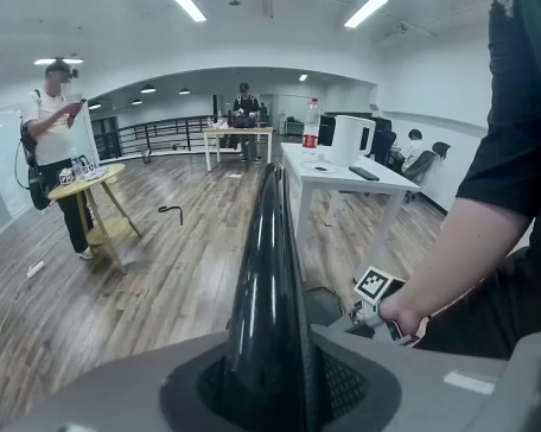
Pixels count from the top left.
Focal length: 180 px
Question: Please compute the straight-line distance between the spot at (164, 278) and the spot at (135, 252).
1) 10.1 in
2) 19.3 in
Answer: 2

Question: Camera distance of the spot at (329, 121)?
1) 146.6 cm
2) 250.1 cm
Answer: 2

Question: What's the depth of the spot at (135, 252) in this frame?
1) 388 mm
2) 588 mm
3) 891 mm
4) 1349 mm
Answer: 4

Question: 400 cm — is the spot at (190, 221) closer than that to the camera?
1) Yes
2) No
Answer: 1

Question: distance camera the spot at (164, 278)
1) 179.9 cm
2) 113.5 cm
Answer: 2

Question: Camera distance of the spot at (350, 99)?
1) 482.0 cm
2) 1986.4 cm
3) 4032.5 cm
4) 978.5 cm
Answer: 1

